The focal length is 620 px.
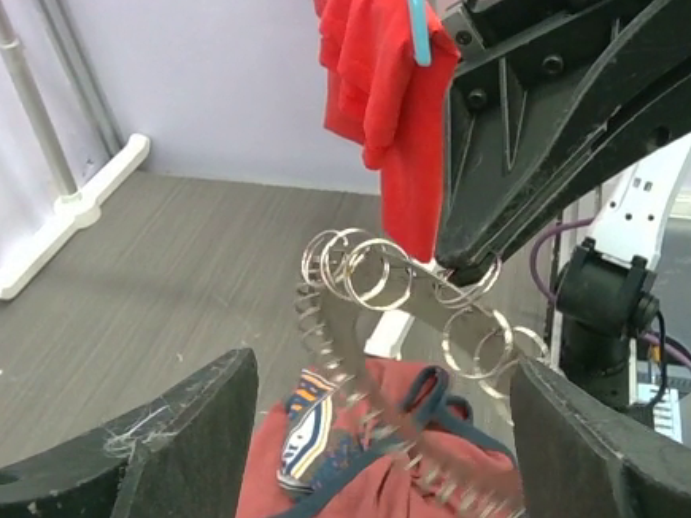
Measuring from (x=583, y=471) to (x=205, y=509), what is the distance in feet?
0.211

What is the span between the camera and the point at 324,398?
0.583 meters

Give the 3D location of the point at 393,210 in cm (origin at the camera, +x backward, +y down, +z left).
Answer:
(-62.6, -4.8, -4.8)

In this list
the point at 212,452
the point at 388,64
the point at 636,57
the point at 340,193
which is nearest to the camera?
the point at 212,452

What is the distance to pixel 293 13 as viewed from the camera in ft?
2.698

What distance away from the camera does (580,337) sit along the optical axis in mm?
585

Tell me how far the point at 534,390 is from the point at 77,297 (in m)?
0.782

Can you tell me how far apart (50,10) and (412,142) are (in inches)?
25.21

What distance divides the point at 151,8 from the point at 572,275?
67.3 centimetres

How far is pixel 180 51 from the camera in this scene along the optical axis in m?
0.913

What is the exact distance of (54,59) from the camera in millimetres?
947

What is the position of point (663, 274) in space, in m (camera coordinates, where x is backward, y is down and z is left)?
(-0.710, 0.017, -0.377)

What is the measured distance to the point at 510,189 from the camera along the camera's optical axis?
0.190 m

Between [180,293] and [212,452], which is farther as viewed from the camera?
[180,293]

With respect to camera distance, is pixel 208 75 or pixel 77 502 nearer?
pixel 77 502

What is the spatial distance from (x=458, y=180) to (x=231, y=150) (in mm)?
832

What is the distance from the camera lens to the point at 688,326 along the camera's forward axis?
2.128 feet

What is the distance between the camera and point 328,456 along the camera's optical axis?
1.761ft

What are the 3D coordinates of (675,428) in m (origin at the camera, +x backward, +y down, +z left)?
(-0.562, 0.161, -0.315)

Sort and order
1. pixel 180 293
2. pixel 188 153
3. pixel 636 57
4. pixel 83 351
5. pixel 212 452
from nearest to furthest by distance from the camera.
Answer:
pixel 212 452, pixel 636 57, pixel 83 351, pixel 180 293, pixel 188 153

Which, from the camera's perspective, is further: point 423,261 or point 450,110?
point 423,261

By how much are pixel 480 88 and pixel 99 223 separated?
0.804 m

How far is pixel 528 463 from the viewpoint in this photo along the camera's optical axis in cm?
12.5
